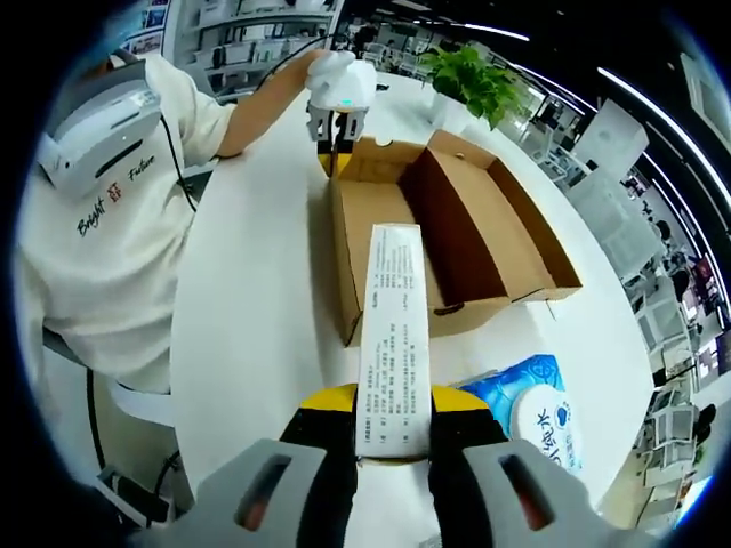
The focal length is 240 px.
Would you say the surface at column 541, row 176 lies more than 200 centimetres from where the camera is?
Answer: No.
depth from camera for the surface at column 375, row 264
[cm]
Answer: 12.8
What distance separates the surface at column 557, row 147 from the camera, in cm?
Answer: 252.2
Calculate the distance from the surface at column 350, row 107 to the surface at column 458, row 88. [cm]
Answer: 56.7
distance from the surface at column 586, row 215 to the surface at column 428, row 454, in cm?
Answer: 112.5
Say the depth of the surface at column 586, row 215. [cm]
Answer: 73.2
